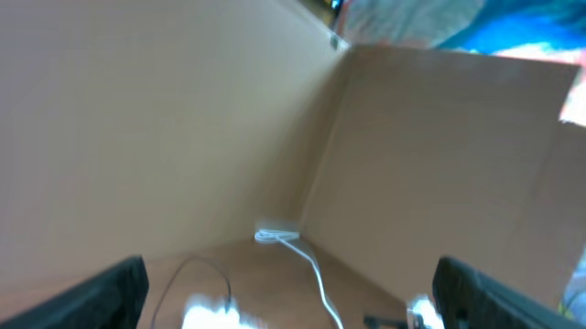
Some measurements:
camera-to-pixel [53, 255] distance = 58.9 cm
pixel [53, 255]–pixel [278, 289] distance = 52.1 cm
pixel [419, 267] depth value = 91.6 cm
